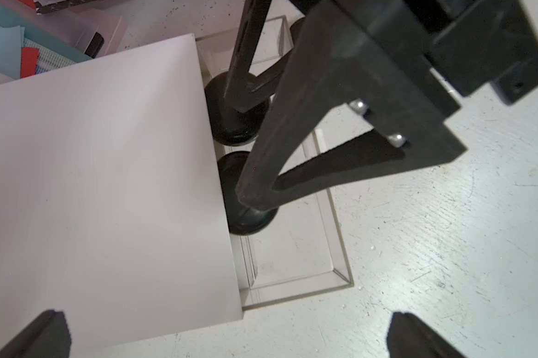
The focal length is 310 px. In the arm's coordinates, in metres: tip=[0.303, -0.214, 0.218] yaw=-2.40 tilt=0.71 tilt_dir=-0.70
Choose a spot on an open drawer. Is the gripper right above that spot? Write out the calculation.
Open drawer: at (301, 268)
Going straight down, the gripper lands at: (264, 265)
Gap right in the image ≈ 0.034 m
Gap up in the image ≈ -0.003 m
Image right, in the arm's axes = (cos(yaw), sin(yaw)) = (cos(-2.40), sin(-2.40)) = (-0.737, -0.675)
Image up, in the arm's axes = (-sin(yaw), cos(yaw)) = (0.675, -0.737)
Move = gap right × image right + gap up × image up = 0.034 × (-0.737, -0.675) + (-0.003) × (0.675, -0.737) = (-0.027, -0.021) m
Goal = tip + move = (0.303, -0.214) + (-0.027, -0.021) = (0.276, -0.235) m
Length of the move = √((-0.027)² + (-0.021)²) = 0.034 m
Lined up (within 0.02 m)? 0.034 ≥ 0.02, so no
